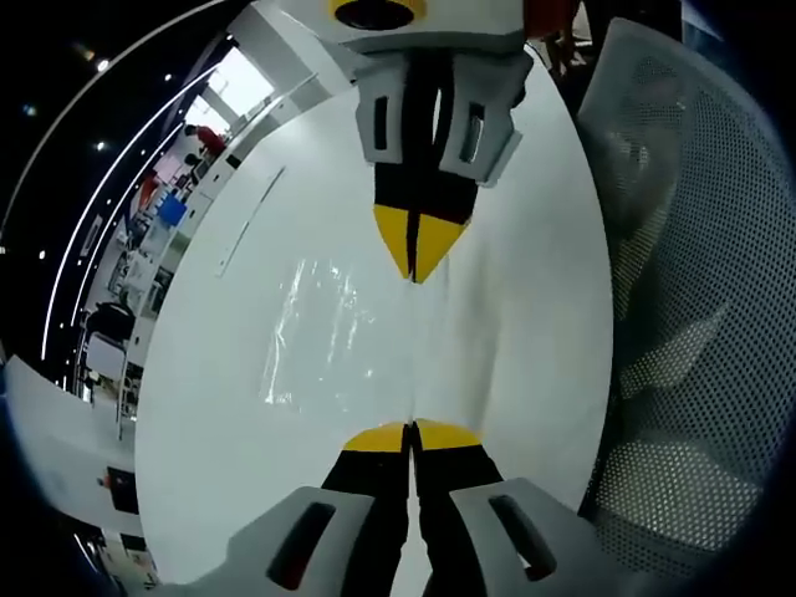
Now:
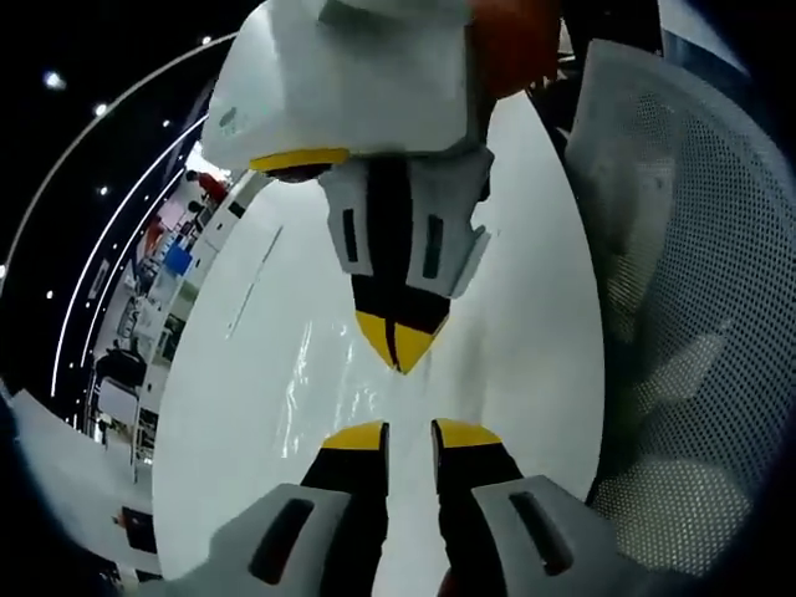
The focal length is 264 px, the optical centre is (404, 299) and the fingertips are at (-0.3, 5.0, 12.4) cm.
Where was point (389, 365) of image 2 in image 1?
[404, 273]
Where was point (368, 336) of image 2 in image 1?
[385, 237]
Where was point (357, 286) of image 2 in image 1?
[381, 176]
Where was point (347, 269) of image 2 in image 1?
[372, 158]
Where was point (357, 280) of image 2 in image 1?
[382, 169]
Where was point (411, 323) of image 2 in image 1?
[439, 213]
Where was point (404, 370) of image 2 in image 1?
[420, 279]
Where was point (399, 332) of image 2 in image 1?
[423, 226]
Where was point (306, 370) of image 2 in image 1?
[297, 304]
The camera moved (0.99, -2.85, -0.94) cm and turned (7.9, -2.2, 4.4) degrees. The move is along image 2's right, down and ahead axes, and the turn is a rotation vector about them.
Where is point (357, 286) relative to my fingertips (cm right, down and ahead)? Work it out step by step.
Same point in image 1: (381, 176)
Lens distortion: too large to triangulate
Estimated depth ≈ 13.6 cm
Right of the camera = (x - centre x) * depth / focal length = (357 - 404) * 13.6 / 264 = -2.4 cm
Down from the camera = (y - centre y) * depth / focal length = (286 - 299) * 13.6 / 264 = -0.7 cm
Offset = (right, down, depth) - fingertips = (-2.4, -0.7, 13.6) - (-0.3, 5.0, 12.4) = (-2.1, -5.7, 1.2) cm
If I closed now, would that point be between the fingertips? no
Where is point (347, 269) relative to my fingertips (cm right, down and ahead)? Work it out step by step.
Same point in image 1: (372, 158)
Lens distortion: too large to triangulate
Estimated depth ≈ 13.3 cm
Right of the camera = (x - centre x) * depth / focal length = (347 - 404) * 13.3 / 264 = -2.9 cm
Down from the camera = (y - centre y) * depth / focal length = (269 - 299) * 13.3 / 264 = -1.5 cm
Offset = (right, down, depth) - fingertips = (-2.9, -1.5, 13.3) - (-0.3, 5.0, 12.4) = (-2.6, -6.5, 0.9) cm
If I closed now, would that point be between the fingertips? no
